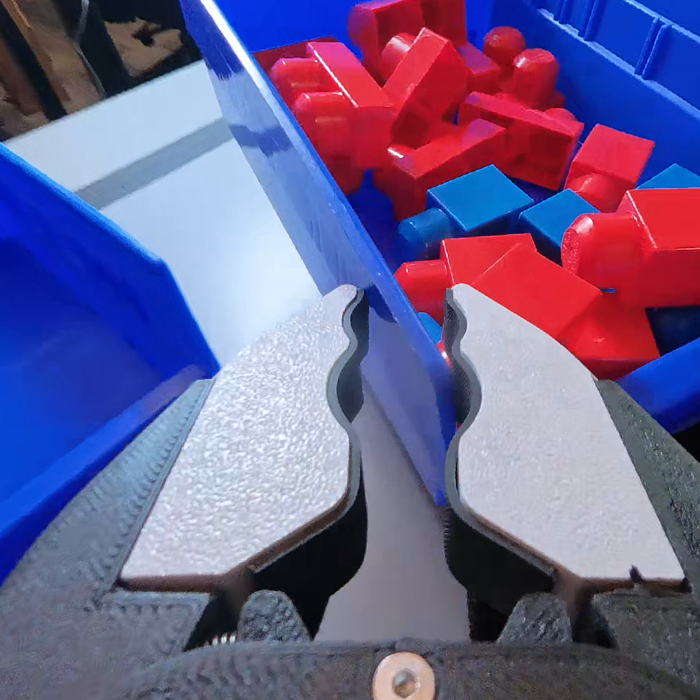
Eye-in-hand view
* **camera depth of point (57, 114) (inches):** 71.6
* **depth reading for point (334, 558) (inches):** 2.9
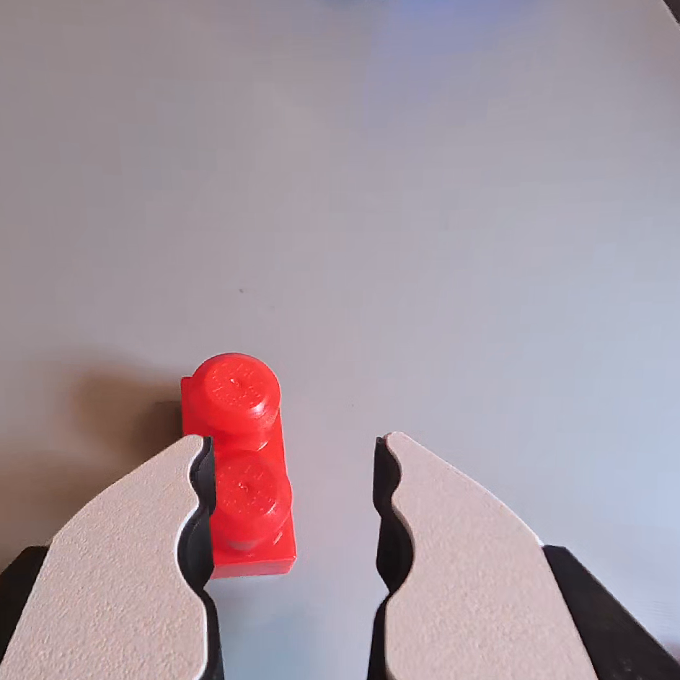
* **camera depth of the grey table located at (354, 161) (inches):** 11.5
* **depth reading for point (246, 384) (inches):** 6.5
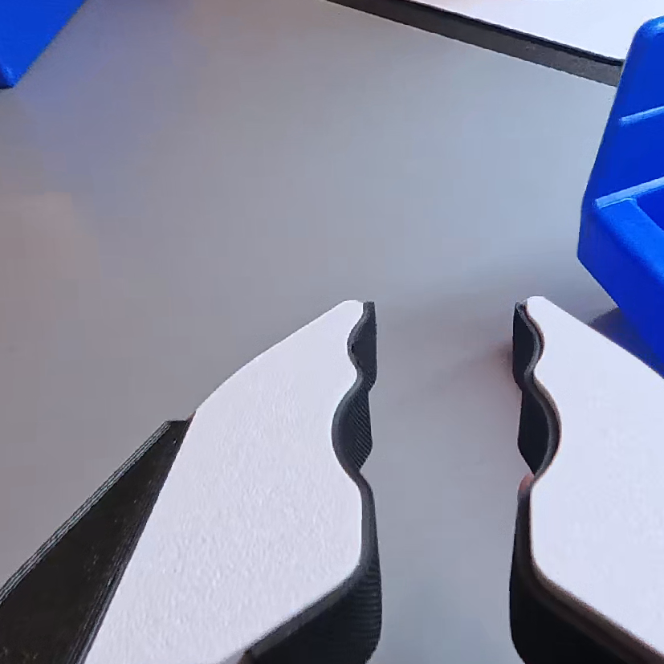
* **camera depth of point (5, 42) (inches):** 16.1
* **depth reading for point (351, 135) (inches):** 13.3
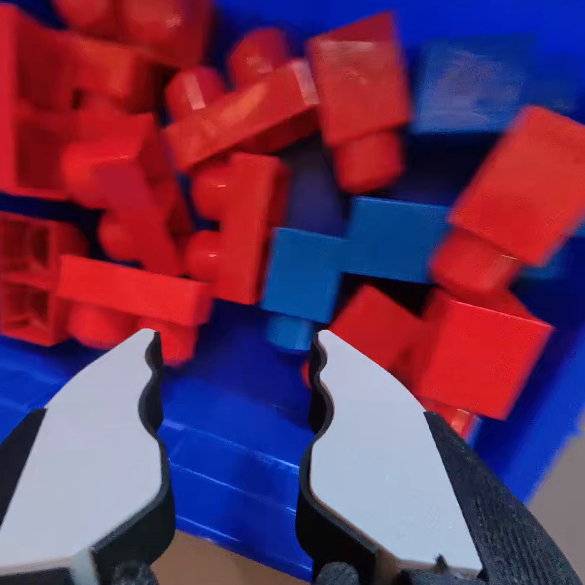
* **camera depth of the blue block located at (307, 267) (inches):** 7.3
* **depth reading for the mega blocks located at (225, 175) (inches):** 7.3
